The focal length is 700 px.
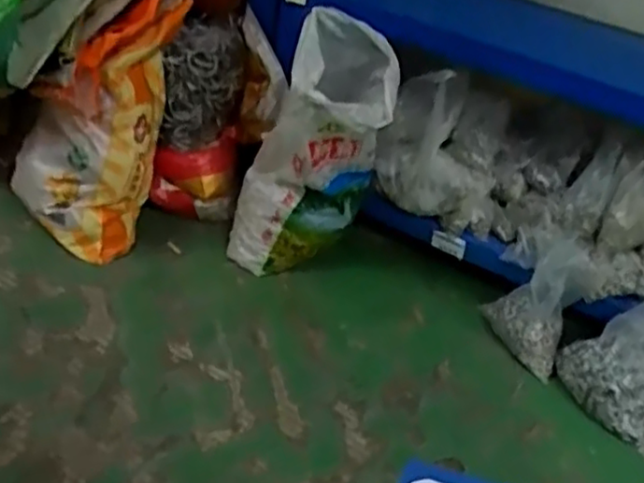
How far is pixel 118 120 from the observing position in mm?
1570

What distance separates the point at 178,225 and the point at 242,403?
545 mm

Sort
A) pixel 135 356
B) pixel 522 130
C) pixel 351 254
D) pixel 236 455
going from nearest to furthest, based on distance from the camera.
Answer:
pixel 236 455 < pixel 135 356 < pixel 522 130 < pixel 351 254

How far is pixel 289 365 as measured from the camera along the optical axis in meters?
1.464

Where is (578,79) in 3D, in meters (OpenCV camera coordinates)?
(0.604, -0.381, 1.647)

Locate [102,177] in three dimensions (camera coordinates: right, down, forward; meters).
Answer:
(-0.520, -0.150, 1.655)

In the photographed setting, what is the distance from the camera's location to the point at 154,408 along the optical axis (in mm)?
1297

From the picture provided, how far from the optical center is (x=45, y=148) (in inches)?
66.20

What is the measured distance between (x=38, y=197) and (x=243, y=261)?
0.526 m

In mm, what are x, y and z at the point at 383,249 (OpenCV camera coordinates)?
(153, 21, 1730)

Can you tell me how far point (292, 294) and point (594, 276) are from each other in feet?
2.130

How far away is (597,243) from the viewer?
1.457 metres

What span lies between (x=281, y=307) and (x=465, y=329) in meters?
0.409

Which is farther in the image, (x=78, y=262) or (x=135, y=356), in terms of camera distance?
(x=78, y=262)

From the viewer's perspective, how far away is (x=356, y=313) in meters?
1.586

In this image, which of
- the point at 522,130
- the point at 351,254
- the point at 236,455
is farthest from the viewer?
the point at 351,254

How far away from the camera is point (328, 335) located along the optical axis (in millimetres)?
1531

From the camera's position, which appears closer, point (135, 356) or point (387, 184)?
point (135, 356)

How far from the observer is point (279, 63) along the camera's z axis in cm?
158.9

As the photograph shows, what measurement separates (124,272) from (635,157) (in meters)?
1.113

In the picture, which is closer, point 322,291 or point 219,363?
point 219,363

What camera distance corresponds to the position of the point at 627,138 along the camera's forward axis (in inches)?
53.33

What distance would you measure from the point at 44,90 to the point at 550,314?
1255 millimetres
